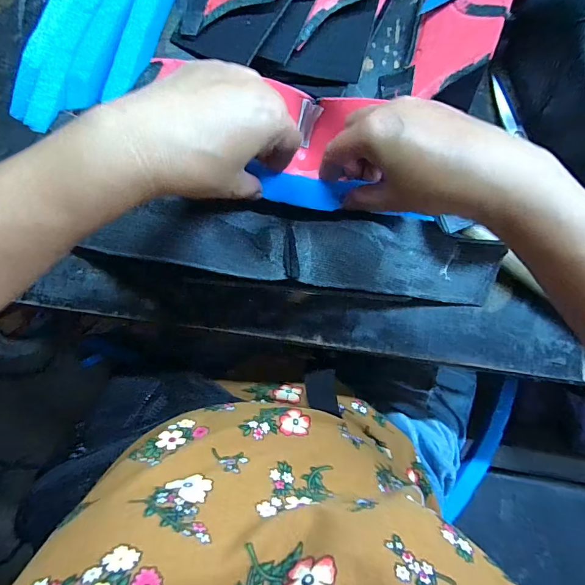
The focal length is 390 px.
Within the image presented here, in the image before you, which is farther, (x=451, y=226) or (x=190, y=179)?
(x=451, y=226)

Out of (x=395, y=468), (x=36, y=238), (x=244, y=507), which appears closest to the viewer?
(x=36, y=238)

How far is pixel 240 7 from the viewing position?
1.094 feet

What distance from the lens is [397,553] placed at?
20.1cm

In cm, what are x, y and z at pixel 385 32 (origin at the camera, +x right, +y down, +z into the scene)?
(9.3, -26.5, 38.7)

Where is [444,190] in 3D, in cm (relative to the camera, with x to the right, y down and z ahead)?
(8.9, -6.1, 23.3)

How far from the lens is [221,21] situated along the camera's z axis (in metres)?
0.340

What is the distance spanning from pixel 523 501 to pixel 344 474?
0.471 meters

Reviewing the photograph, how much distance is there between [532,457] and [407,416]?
0.815m

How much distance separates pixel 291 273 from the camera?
29.1cm

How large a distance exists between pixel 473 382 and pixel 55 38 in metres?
0.587

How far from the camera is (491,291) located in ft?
1.232

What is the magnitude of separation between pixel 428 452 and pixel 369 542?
28.9 centimetres

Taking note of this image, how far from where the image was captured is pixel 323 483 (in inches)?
11.18

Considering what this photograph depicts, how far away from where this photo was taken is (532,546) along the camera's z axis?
60.0 cm

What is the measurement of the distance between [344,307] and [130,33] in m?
0.309

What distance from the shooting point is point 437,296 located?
0.358 metres

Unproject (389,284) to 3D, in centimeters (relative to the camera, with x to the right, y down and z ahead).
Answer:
(8.0, -0.8, 33.0)

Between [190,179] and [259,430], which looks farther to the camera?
[259,430]

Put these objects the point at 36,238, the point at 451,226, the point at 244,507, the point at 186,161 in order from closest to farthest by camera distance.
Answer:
the point at 36,238, the point at 186,161, the point at 244,507, the point at 451,226

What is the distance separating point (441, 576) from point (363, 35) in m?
0.399

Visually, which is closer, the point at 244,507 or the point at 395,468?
the point at 244,507

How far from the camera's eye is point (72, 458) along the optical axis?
0.352 metres
